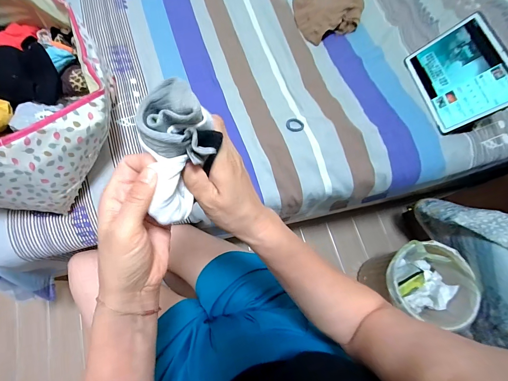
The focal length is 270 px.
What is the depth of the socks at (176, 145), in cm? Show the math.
Opposite edges: (164, 80), (183, 222)
Real span ≈ 12.3 cm
Apparent span = √((183 − 164)² + (222 − 80)²) = 143 px
Distance from the camera = focal length × real span ÷ apparent span = 270 × 12.3 ÷ 143 = 23.2 cm
